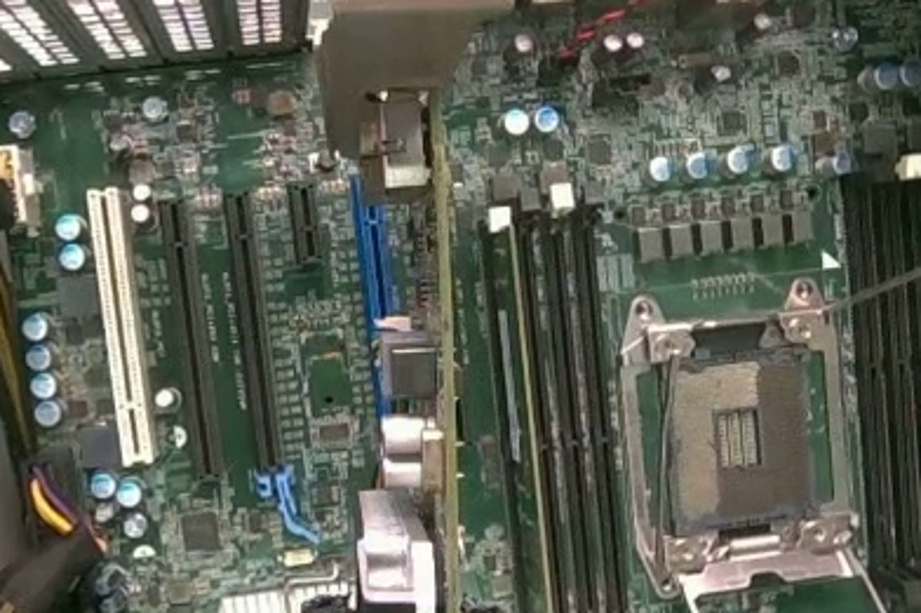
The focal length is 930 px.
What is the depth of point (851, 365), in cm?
31.4
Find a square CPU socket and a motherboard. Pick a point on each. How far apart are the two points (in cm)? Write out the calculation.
Square CPU socket: pixel (738, 423), depth ≈ 31.1 cm
Motherboard: pixel (675, 196), depth ≈ 30.6 cm
Offset in the image plane ≈ 7.9 cm
Depth offset = 31.1 − 30.6 = 0.5 cm
Distance = √(offset in the image plane² + depth offset²) = √(7.9² + 0.5²) = 7.9 cm
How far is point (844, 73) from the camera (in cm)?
30.7
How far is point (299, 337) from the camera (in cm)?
30.1
